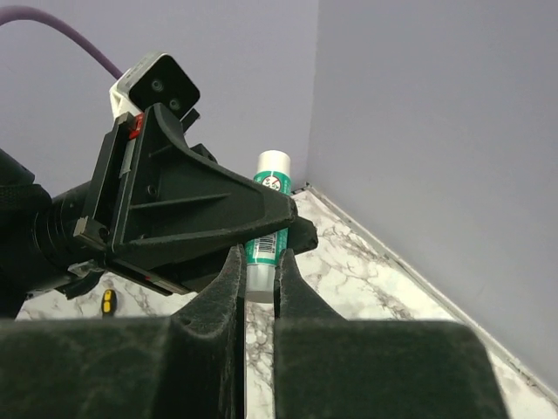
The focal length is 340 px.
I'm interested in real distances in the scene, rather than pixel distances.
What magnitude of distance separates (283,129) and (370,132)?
0.721 feet

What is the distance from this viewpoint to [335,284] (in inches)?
27.58

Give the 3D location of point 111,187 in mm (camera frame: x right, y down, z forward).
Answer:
(-90, -13, 179)

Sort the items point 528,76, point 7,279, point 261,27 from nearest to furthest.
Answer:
point 7,279
point 528,76
point 261,27

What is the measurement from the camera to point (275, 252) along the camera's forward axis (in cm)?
15.0

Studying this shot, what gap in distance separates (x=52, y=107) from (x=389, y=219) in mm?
668

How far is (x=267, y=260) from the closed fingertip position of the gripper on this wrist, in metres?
0.003

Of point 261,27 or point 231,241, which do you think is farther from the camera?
point 261,27

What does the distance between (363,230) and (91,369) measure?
82.2cm

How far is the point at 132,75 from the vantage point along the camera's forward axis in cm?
22.9

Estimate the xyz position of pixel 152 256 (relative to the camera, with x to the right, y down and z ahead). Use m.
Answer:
(-0.060, 0.021, 0.158)

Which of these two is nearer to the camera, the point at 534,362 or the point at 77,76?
the point at 77,76

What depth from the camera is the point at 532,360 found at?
0.58 metres

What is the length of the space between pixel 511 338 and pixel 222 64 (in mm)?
730

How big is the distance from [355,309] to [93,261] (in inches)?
21.45

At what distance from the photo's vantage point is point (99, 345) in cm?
3.3

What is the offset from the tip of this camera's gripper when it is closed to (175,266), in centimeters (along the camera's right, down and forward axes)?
(-5.1, 1.0, 3.2)

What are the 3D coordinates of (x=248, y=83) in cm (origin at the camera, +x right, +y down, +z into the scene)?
(-7.0, -26.6, 70.6)

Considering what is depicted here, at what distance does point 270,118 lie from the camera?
0.79m

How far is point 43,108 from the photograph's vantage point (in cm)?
52.7

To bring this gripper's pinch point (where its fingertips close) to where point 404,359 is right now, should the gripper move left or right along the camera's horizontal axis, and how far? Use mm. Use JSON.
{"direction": "right", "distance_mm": 17}

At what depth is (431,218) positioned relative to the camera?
2.164 ft

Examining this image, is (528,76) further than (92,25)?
No

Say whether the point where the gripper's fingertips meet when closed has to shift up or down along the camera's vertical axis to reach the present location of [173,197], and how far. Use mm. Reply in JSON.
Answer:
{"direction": "up", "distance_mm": 27}

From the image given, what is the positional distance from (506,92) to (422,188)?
8.87 inches

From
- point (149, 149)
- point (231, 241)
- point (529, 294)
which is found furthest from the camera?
point (529, 294)

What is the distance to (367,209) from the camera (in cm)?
80.9
